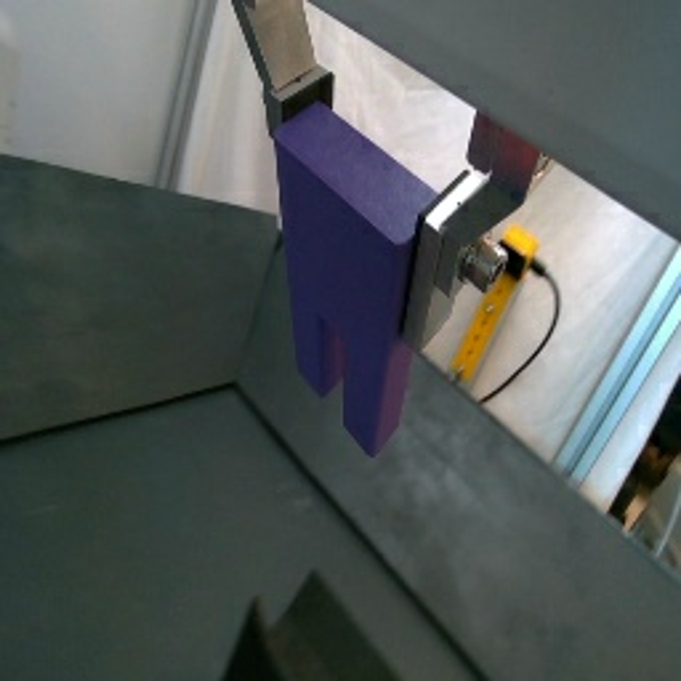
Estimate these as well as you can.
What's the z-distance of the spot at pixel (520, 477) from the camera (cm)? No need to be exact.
roughly 52 cm
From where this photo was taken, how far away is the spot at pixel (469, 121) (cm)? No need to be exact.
roughly 65 cm
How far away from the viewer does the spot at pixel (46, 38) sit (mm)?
roughly 756 mm
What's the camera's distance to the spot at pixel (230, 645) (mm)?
roughly 348 mm
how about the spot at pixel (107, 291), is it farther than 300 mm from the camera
yes
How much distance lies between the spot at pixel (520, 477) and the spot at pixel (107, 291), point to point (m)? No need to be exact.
roughly 0.52 m
